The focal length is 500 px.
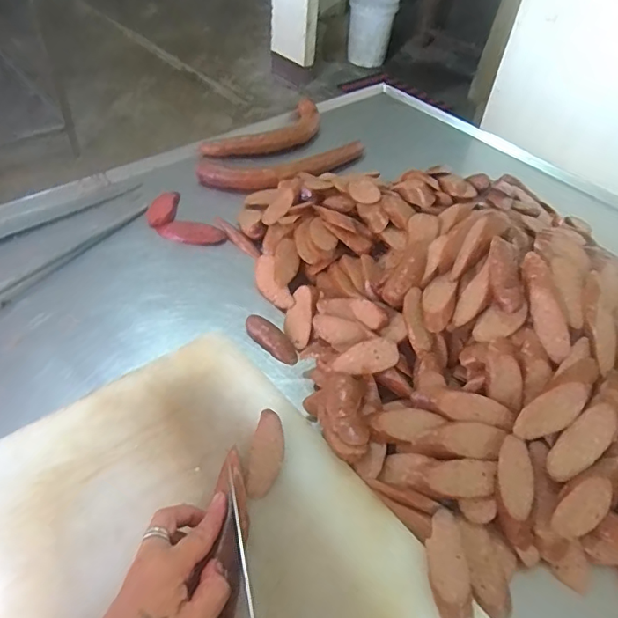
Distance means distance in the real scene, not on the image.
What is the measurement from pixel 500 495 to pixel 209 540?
0.260m

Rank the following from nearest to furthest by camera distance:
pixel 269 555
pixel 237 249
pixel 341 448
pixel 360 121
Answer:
pixel 269 555 → pixel 341 448 → pixel 237 249 → pixel 360 121

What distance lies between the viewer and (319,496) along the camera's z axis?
0.456 metres

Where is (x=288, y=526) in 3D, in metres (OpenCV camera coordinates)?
(-0.018, 0.190, 0.436)

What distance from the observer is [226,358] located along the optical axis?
554 mm

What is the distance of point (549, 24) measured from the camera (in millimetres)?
2119

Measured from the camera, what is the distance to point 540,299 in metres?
0.492

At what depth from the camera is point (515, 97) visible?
2333mm

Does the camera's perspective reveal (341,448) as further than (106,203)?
No

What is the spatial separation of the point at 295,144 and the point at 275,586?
777 mm

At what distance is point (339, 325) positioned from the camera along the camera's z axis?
1.966ft

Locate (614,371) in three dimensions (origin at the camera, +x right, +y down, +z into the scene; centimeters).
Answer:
(30.3, 6.2, 49.3)

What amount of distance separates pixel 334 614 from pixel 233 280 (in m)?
0.428

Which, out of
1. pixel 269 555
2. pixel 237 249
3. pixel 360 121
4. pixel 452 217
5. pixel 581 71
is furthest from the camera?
pixel 581 71

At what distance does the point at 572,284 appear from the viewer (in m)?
0.506

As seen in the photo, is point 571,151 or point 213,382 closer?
point 213,382

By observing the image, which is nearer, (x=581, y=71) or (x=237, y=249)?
(x=237, y=249)

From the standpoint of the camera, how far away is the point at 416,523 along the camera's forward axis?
1.455 feet

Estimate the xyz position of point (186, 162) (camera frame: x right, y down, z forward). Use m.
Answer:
(-0.223, -0.266, 0.903)

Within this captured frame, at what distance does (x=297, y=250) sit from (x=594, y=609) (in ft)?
1.626

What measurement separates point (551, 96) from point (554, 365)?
222.1 centimetres

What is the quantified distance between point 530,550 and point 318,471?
203 millimetres

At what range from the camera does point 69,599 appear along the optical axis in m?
0.387
